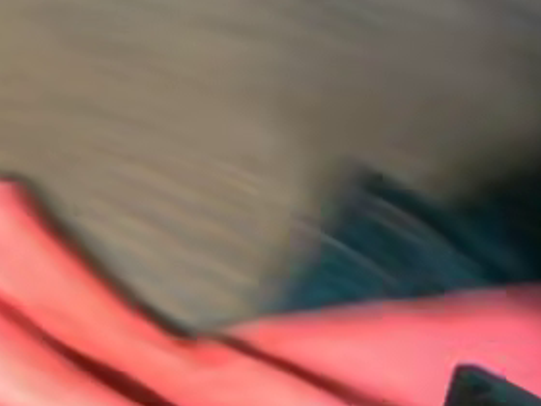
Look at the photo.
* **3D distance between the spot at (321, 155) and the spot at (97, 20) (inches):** 6.4
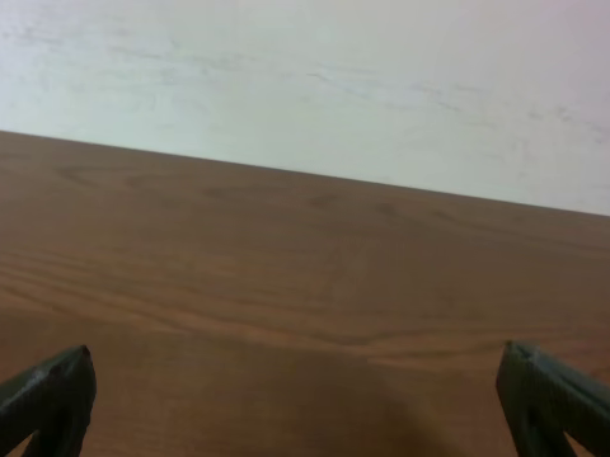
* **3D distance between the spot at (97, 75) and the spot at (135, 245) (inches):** 12.5
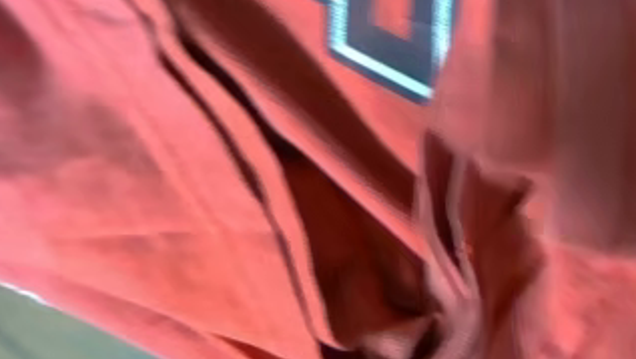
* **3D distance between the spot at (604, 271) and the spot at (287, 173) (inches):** 2.9
